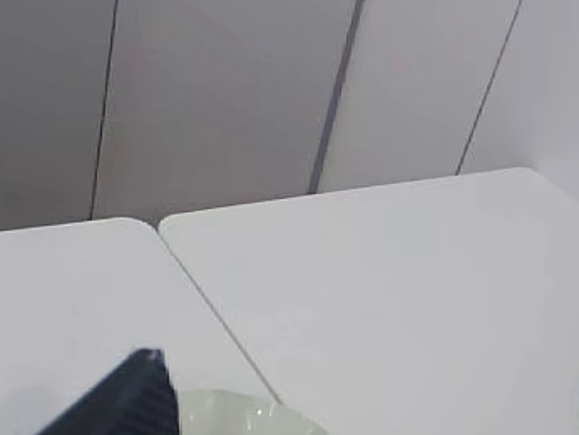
Q: How far is the surface at x=338, y=57 away from the surface at x=449, y=32 in centimeters? Roughly is fine. Leave out the unit.
A: 27
Q: Given the surface at x=201, y=7 and the surface at x=323, y=144, return the one closer to the camera.
A: surface at x=201, y=7
Q: Tell me how far it is between the surface at x=307, y=61 and the surface at x=201, y=7. In centimeters, please. Roughly is fine. Leave out the unit.
A: 25
Q: How far is it from the surface at x=514, y=126 over to the surface at x=181, y=133 in centimeters? Roughly is fine. Leave out the unit.
A: 58
Q: How far from the camera would you say the surface at x=514, y=126 is in centimeters? Roughly is fine. Leave out the unit.
A: 123
Q: Along the viewing direction, how far away is the surface at x=449, y=32 in centimeters? Roughly is fine. Leave out the unit.
A: 133
Q: What is the depth value of the surface at x=181, y=133 in centimeters? Roughly is fine. Leave out the unit.
A: 145
